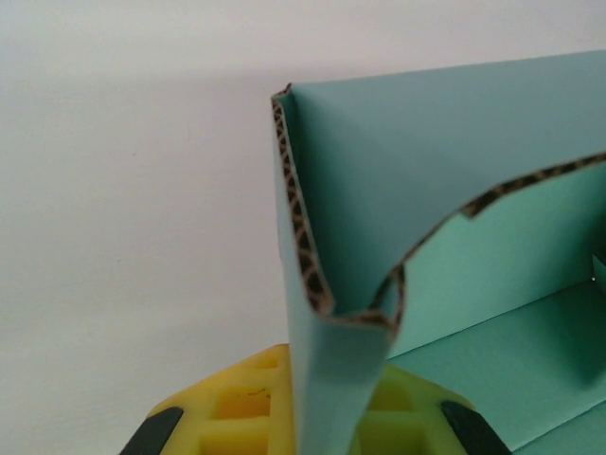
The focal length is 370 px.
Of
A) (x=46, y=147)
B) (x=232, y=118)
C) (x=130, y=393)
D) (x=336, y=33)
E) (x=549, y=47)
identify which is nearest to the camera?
(x=130, y=393)

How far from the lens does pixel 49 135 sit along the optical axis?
25.5 cm

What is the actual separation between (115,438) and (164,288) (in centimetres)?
8.4

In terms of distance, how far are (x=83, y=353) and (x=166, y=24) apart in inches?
10.76

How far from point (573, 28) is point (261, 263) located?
56.2 centimetres

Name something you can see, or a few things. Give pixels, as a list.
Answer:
- folded-over wall (327, 379)

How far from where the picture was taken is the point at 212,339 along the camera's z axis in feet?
0.755

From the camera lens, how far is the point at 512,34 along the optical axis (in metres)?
0.463

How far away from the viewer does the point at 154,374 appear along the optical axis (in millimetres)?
214

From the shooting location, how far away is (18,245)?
223 millimetres

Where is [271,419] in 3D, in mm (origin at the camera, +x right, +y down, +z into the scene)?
(-5, 32, 61)

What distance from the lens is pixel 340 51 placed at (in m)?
0.366

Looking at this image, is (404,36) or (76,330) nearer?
(76,330)

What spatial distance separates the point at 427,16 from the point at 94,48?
0.357 metres

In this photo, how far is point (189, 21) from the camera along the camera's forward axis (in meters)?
0.331

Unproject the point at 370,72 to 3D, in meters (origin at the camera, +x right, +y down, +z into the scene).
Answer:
(0.070, -0.153, 0.365)

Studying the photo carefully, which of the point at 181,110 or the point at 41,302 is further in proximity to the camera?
the point at 181,110

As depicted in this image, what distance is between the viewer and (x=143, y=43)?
1.009ft
